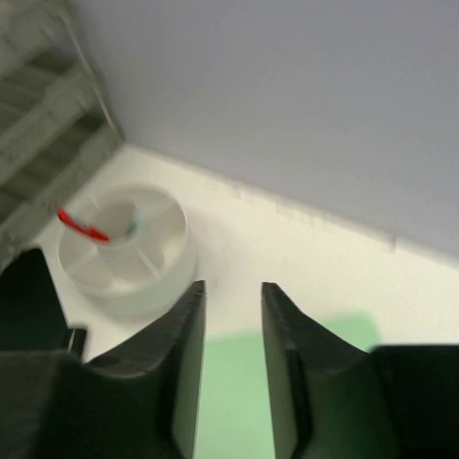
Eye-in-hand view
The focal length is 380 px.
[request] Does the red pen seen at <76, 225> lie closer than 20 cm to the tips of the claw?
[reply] no
